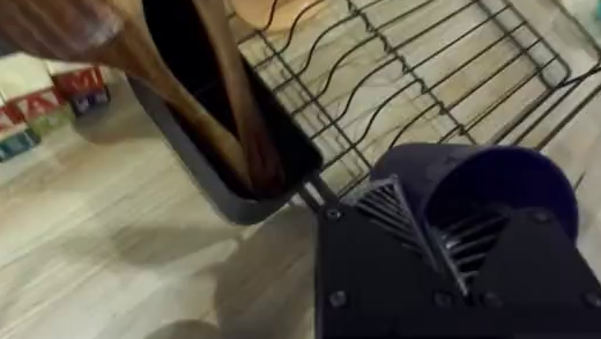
**How far away from the viewer does point 69,334 sit?**
The camera is 28.3 centimetres from point 69,334.

**What is the direct line distance between point 84,331 and point 598,189?**
Looks like 50.8 centimetres.

**Could you check if point 246,262 is closer to the camera than 20 centimetres? Yes or no?**
no

**Give me the range from the camera to point 598,189.**
45.7 centimetres.

